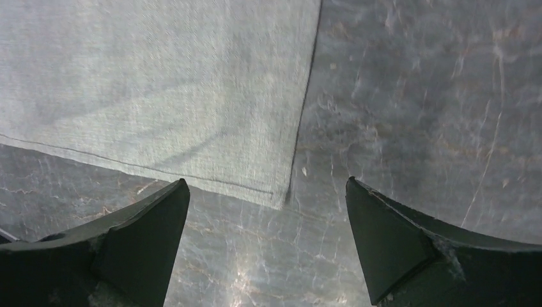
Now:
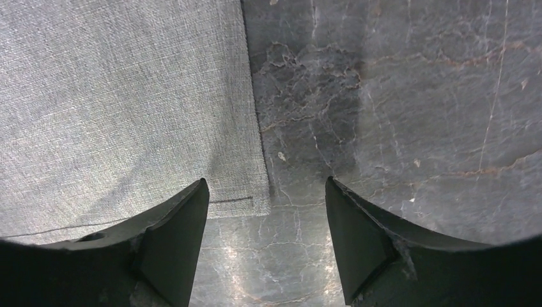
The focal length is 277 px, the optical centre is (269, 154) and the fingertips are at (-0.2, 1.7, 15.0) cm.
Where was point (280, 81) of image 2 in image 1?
[321, 118]
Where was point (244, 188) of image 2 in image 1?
[270, 184]
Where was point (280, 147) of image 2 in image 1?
[306, 164]
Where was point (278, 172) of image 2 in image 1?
[298, 182]
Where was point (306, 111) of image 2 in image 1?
[332, 145]
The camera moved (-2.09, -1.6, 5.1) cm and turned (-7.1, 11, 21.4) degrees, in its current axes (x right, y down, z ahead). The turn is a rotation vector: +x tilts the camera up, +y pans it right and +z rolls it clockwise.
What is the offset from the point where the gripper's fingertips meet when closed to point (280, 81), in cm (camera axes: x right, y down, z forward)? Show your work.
Same point in image 1: (321, 118)
Lens distortion: small
Without the rotation = (321, 118) rotated by (7.1, -11, -21.4) degrees = (246, 77)
Disparity in x = 246 − 280 = -34 px
Pixels from centre = 246 − 269 = -23 px
Depth = (focal length × move right − pixels from centre × move ahead) ÷ disparity = (277 × (-2.09) − (-23) × 5.1) ÷ (-34) = (-578.93 − (-117.3)) ÷ (-34) = -461.63 ÷ (-34) = 13.6 cm
Right of the camera = (x − centre x) × depth ÷ focal length = (280 − 269) × 13.6 ÷ 277 = 0.5 cm
Down from the camera = (y − centre y) × depth ÷ focal length = (81 − 154) × 13.6 ÷ 277 = -3.6 cm
From the fingertips = (right, down, depth) − fingertips = (0.5, -3.6, 13.6) − (-0.2, 1.7, 15.0) = (0.7, -5.3, -1.4) cm
Is that point where the fingertips would close? no
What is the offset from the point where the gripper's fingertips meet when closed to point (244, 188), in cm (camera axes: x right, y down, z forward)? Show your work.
Same point in image 1: (270, 184)
Lens distortion: small
Without the rotation = (270, 184) rotated by (7.1, -11, -21.4) degrees = (222, 158)
Disparity in y = 158 − 188 = -30 px
Pixels from centre = 158 − 154 = 4 px
Depth = (focal length × move down − pixels from centre × move ahead) ÷ disparity = (277 × (-1.6) − 4 × 5.1) ÷ (-30) = (-443.2 − 20.4) ÷ (-30) = -463.6 ÷ (-30) = 15.5 cm
Right of the camera = (x − centre x) × depth ÷ focal length = (244 − 269) × 15.5 ÷ 277 = -1.4 cm
Down from the camera = (y − centre y) × depth ÷ focal length = (188 − 154) × 15.5 ÷ 277 = 1.9 cm
From the fingertips = (right, down, depth) − fingertips = (-1.4, 1.9, 15.5) − (-0.2, 1.7, 15.0) = (-1.2, 0.2, 0.5) cm
Is that point where the fingertips would close? yes
